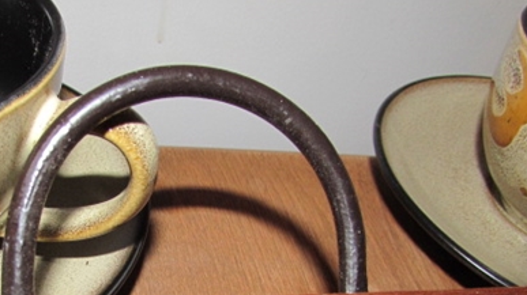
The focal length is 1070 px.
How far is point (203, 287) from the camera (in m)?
0.374
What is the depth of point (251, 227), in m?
0.396
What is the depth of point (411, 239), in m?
0.404
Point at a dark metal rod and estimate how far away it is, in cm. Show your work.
Pixel: (160, 90)
Edges: (23, 174), (337, 152)
Apparent span = √((337 - 23)² + (174 - 152)²) = 315 px
Physical span ≈ 8.4 cm
Distance from the camera = focal length × physical span / apparent span = 1070 × 8.4 / 315 = 28.5 cm
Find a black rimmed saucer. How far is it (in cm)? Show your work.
Pixel: (454, 180)
Edges: (402, 87), (522, 286)
Apparent span = √((522 - 402)² + (286 - 87)²) = 232 px
Physical span ≈ 8.4 cm
Distance from the camera = focal length × physical span / apparent span = 1070 × 8.4 / 232 = 38.7 cm
